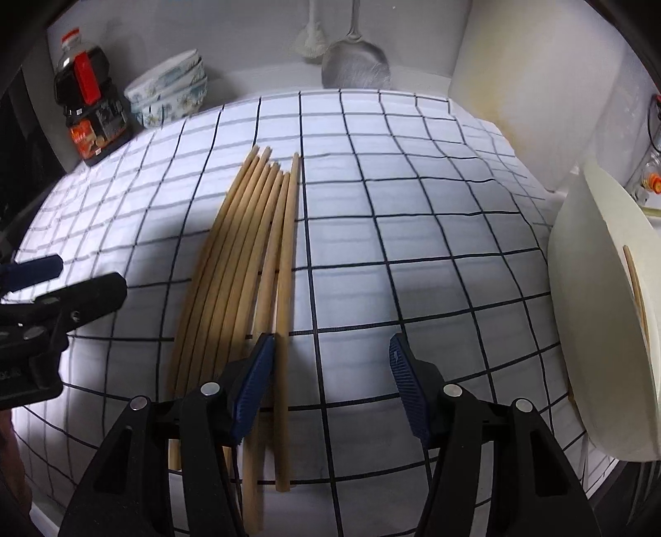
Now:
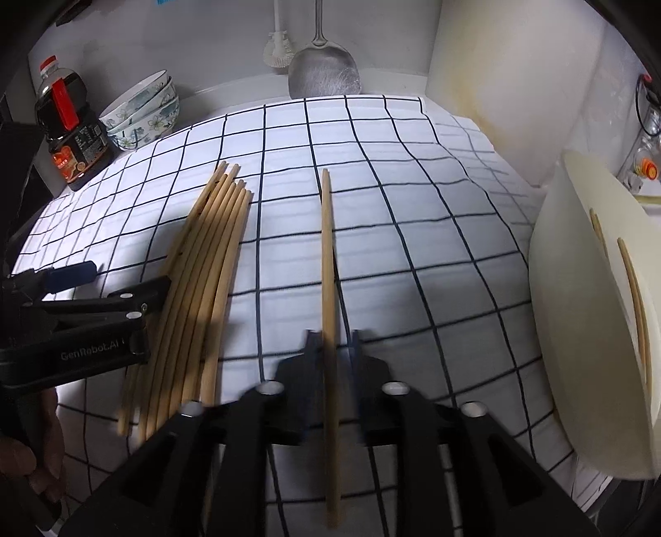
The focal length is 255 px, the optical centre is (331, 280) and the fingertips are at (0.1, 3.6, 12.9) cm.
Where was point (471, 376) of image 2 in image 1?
[502, 355]
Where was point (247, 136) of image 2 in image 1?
[283, 120]
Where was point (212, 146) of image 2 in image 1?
[247, 127]
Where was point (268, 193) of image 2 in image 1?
[310, 176]
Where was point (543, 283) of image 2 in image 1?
[562, 279]
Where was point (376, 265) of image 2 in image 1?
[418, 251]
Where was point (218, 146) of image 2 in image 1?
[253, 127]
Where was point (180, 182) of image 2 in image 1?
[215, 159]
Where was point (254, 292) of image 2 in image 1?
[306, 269]
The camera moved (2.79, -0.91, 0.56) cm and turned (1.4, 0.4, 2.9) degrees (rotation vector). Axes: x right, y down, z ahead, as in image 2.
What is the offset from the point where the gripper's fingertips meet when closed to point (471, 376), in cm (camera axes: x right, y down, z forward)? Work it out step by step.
Same point in image 1: (502, 355)
Lens distortion: too large to triangulate
Estimated depth ≈ 11.6 cm
Right of the camera ≈ 7.6 cm
Down from the camera ≈ 5.2 cm
From the fingertips = (right, down, depth) − fingertips = (7.6, 5.2, 11.6) − (0.1, 3.6, 12.9) = (7.5, 1.6, -1.3) cm
Between the fingers? no
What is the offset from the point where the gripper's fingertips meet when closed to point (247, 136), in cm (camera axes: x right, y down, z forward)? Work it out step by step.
Same point in image 1: (283, 120)
Lens distortion: too large to triangulate
Estimated depth ≈ 23.0 cm
Right of the camera ≈ -9.0 cm
Down from the camera ≈ -15.4 cm
From the fingertips = (right, down, depth) − fingertips = (-9.0, -15.4, 23.0) − (0.1, 3.6, 12.9) = (-9.1, -19.0, 10.1) cm
Between the fingers? no
